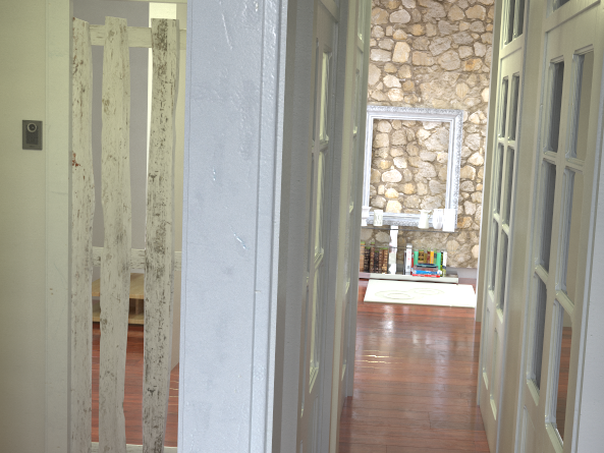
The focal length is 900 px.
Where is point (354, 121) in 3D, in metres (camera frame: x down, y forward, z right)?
(-0.61, 5.21, 0.31)

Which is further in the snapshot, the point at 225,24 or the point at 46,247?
the point at 46,247

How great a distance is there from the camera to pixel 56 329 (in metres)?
4.28

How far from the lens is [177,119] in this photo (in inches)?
229

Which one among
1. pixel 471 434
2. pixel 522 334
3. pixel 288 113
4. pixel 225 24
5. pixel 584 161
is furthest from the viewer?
pixel 471 434

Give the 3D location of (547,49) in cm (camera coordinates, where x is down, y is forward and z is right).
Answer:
(-68, 340, 94)

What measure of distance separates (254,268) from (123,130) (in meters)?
3.08

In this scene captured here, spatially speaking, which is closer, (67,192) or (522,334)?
(522,334)

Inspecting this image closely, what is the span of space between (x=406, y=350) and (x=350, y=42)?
10.6 feet

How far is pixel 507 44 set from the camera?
4.98 m

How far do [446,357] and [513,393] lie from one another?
266 centimetres

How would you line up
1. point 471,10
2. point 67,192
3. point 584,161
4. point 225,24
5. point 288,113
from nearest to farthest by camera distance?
point 225,24, point 288,113, point 584,161, point 67,192, point 471,10

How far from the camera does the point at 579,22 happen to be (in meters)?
2.76

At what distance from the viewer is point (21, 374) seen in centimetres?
435

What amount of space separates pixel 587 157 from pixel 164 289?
2314 mm

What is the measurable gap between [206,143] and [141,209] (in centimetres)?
676

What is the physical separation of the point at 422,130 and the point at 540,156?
20.1 ft

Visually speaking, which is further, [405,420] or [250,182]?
[405,420]

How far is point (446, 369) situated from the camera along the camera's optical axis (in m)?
6.19

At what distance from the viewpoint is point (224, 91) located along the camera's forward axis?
1.21 m

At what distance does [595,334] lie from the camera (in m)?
2.38

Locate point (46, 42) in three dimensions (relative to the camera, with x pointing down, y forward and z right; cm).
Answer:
(-82, 413, -113)

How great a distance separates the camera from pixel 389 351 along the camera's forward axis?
6596 millimetres
